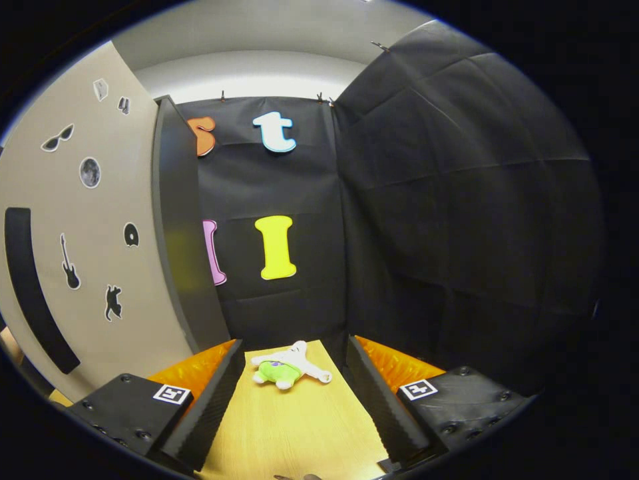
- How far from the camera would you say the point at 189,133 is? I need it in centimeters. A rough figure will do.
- It's about 51 centimeters away.
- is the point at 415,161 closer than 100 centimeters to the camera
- yes
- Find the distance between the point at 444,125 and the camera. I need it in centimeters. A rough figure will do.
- Somewhere near 46 centimeters.
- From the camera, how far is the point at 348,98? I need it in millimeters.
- The point at 348,98 sits about 826 millimeters away.
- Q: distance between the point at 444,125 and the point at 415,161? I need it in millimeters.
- roughly 178 millimeters
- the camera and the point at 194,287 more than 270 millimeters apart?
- yes
